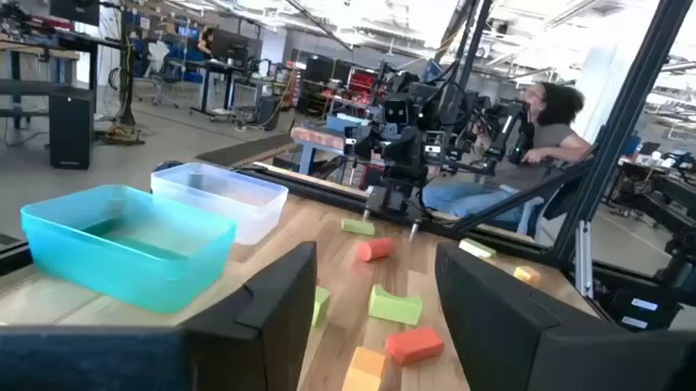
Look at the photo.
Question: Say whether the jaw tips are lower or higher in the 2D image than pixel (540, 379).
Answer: Higher.

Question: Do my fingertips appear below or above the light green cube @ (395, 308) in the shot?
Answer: Above.

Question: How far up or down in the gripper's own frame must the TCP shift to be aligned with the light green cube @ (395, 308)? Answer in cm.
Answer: Down: 21.4 centimeters.

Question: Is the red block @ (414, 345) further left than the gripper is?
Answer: No.

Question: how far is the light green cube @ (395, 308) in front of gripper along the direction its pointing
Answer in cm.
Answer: Approximately 25.7 centimeters.

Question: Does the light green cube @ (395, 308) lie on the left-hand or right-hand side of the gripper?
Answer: Right.

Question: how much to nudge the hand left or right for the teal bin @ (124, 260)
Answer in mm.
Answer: Left: 225 millimeters.

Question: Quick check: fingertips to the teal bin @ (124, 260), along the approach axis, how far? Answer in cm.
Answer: Approximately 19.4 centimeters.

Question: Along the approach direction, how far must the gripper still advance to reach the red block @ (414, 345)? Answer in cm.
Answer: Approximately 20.0 centimeters.

